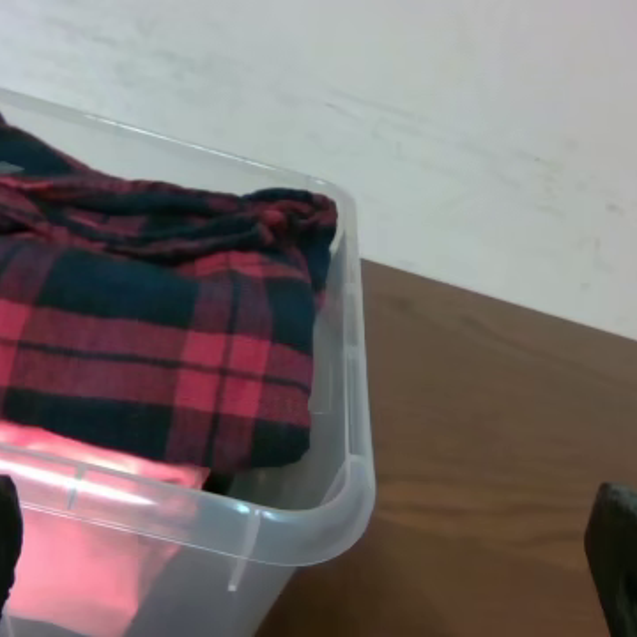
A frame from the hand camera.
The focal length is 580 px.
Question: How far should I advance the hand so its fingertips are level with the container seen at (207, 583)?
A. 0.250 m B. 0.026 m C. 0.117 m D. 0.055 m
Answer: D. 0.055 m

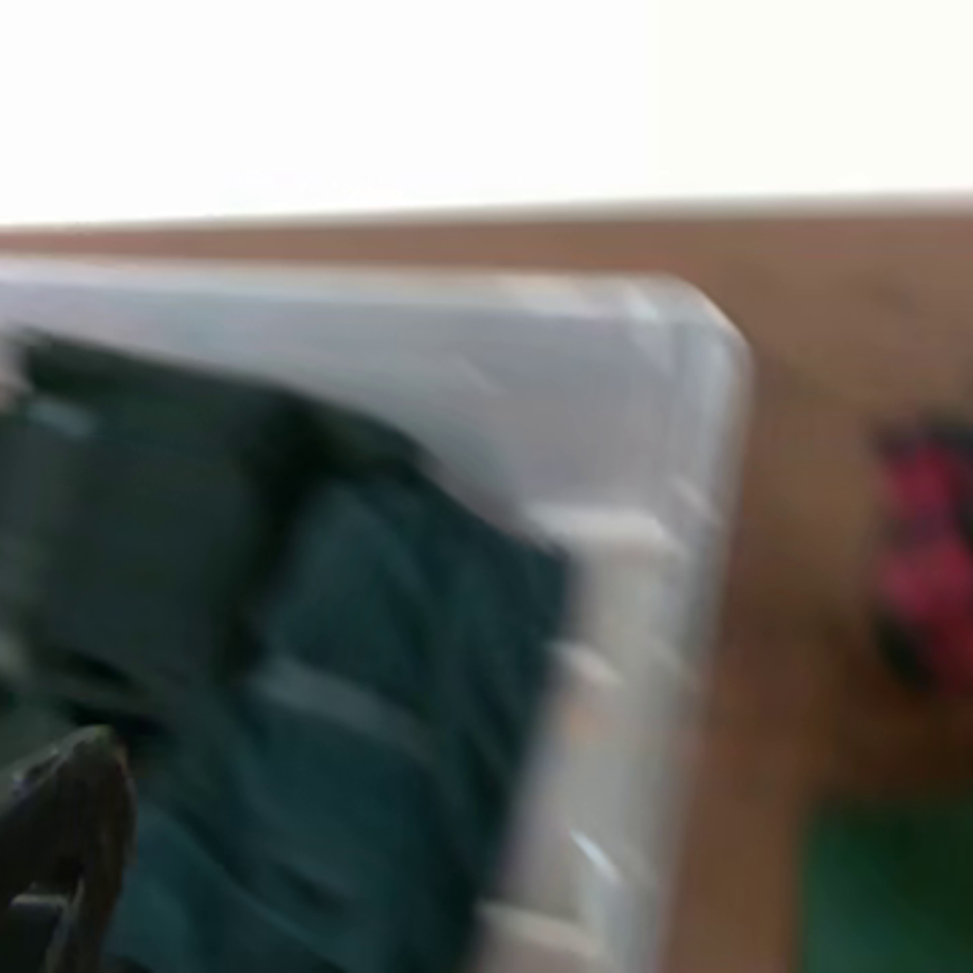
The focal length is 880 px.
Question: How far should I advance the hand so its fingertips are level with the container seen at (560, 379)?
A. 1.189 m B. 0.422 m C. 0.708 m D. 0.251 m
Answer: D. 0.251 m

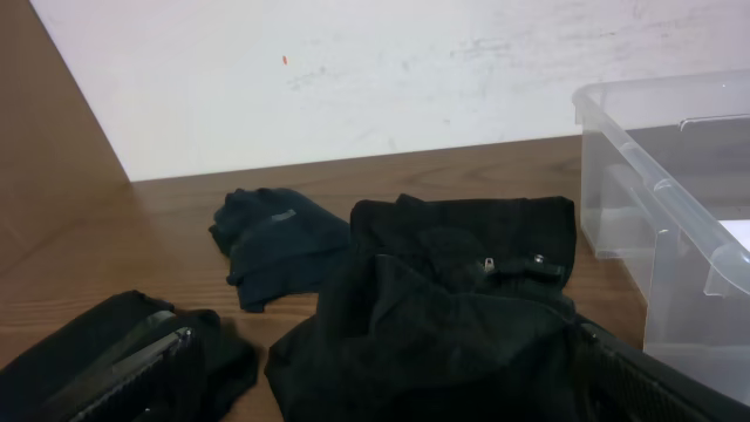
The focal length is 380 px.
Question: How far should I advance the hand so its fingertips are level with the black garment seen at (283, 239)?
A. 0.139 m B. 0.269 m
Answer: B. 0.269 m

